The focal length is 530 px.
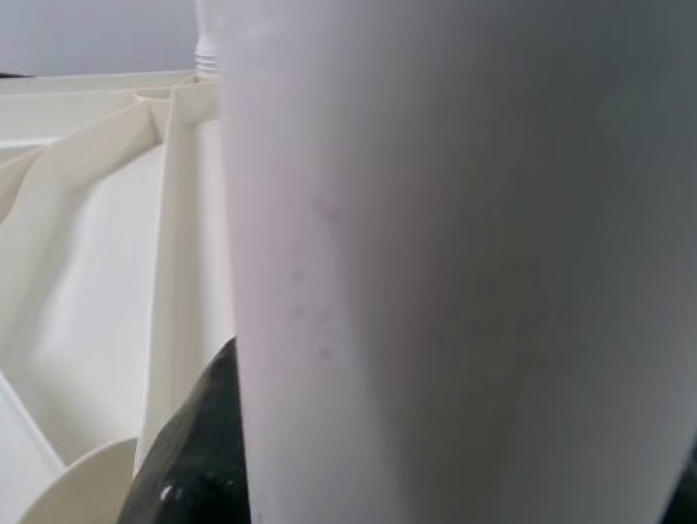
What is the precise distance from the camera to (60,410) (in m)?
0.170

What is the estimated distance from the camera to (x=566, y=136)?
1.77 inches

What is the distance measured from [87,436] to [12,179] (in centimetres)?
20.2

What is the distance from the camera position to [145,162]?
0.370 m

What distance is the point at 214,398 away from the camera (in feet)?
0.223

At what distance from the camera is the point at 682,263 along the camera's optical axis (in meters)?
0.050

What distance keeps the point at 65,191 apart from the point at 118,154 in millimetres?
62

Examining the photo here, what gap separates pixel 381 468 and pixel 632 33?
0.047 metres

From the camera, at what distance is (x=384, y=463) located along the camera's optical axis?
56mm

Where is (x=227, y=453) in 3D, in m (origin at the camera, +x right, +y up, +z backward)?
(-0.014, -0.023, -0.062)

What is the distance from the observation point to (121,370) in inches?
7.43

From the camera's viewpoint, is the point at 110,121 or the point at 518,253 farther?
the point at 110,121

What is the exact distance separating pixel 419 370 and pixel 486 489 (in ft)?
0.053

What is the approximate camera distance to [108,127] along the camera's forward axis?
382 millimetres

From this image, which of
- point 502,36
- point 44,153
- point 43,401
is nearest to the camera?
point 502,36

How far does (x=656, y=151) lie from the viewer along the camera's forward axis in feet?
0.151

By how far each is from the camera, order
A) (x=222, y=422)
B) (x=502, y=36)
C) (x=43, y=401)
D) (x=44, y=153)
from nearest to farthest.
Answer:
(x=502, y=36) → (x=222, y=422) → (x=43, y=401) → (x=44, y=153)

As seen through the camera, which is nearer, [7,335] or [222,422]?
[222,422]

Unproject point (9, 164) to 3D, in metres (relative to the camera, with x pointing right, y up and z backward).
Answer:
(-0.190, 0.055, -0.296)

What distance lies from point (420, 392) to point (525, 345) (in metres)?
0.011

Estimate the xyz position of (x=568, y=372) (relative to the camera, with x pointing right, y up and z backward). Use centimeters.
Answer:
(2.2, -1.1, -5.2)
